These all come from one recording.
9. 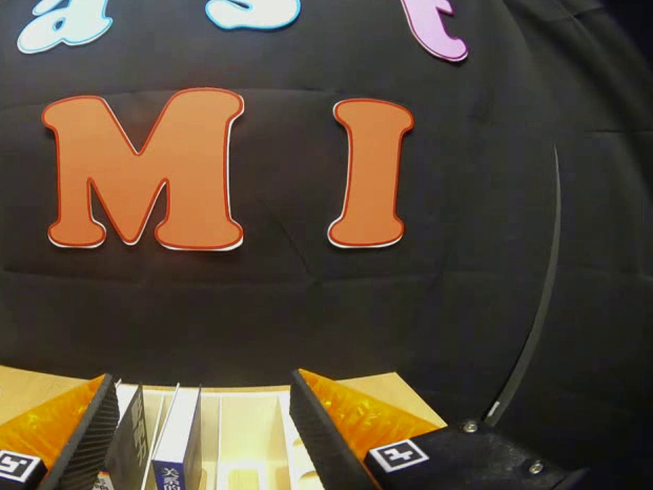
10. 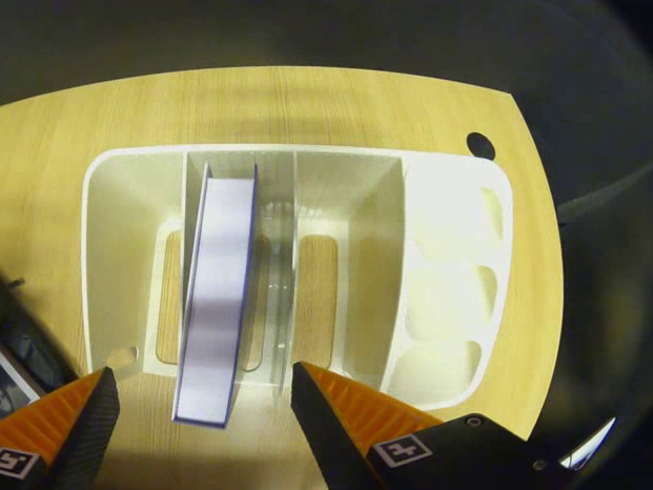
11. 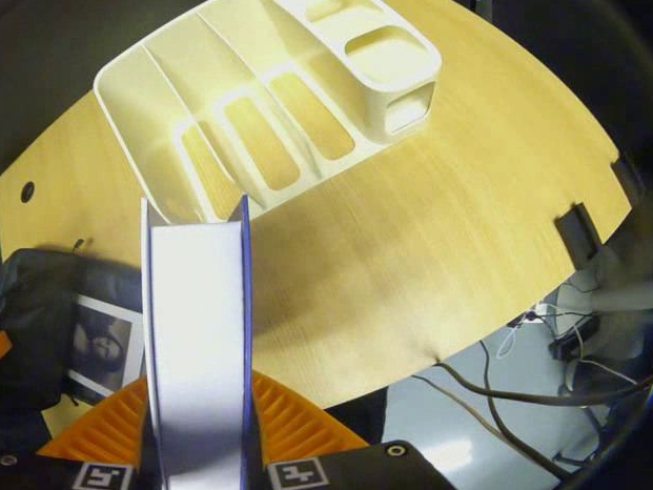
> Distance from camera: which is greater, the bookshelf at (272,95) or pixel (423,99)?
The bookshelf at (272,95).
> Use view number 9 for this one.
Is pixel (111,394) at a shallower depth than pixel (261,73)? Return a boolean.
True
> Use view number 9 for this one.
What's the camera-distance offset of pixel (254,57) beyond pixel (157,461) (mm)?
296mm.
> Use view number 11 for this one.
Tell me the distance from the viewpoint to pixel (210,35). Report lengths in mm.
325mm.
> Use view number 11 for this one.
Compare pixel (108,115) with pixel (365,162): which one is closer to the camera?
Pixel (108,115).
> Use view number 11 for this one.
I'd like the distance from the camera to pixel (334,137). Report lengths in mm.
434mm.
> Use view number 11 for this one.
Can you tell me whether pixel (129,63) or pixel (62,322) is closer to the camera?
Pixel (129,63).
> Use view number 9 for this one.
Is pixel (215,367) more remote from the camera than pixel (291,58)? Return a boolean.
True
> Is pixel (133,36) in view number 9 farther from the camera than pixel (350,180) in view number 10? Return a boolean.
True
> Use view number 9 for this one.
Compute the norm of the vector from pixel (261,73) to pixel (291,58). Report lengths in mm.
70mm.
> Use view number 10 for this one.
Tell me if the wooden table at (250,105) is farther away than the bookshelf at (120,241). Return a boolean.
True
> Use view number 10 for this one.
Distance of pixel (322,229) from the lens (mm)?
411mm.
